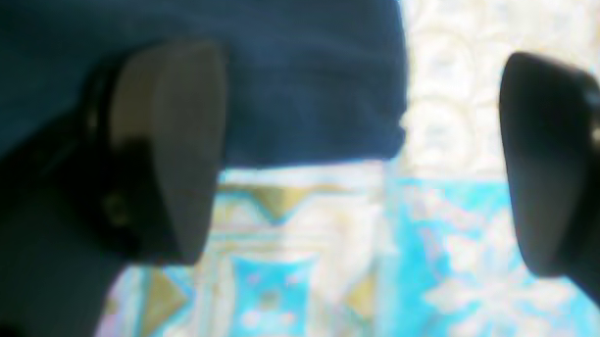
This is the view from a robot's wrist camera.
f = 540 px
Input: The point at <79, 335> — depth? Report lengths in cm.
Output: Roughly 8.6cm.
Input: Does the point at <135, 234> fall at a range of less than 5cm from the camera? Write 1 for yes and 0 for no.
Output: 0
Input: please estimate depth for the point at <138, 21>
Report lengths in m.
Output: Roughly 0.188m.
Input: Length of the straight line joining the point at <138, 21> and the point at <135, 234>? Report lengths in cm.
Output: Roughly 12.1cm.
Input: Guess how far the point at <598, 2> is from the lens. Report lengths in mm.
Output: Roughly 224mm.
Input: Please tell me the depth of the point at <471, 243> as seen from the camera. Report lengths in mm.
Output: Roughly 212mm.
